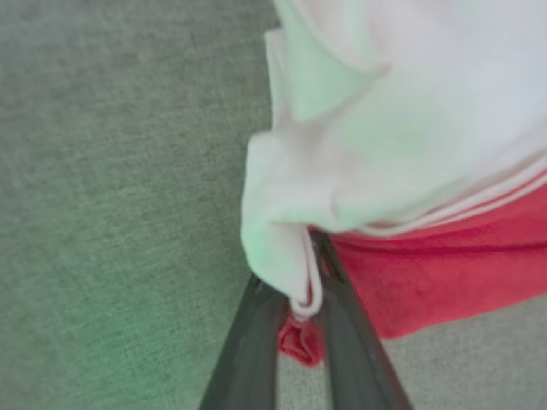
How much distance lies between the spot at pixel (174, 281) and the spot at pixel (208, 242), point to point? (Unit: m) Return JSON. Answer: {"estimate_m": 0.016}
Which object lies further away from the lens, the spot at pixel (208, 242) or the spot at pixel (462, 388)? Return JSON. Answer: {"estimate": "spot at pixel (462, 388)"}
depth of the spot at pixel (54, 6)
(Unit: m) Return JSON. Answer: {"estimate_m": 0.071}
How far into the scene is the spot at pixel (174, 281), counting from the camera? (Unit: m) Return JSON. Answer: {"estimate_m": 0.094}
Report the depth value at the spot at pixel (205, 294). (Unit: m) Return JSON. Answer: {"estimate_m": 0.096}
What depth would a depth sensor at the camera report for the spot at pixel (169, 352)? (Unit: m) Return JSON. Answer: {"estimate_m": 0.102}
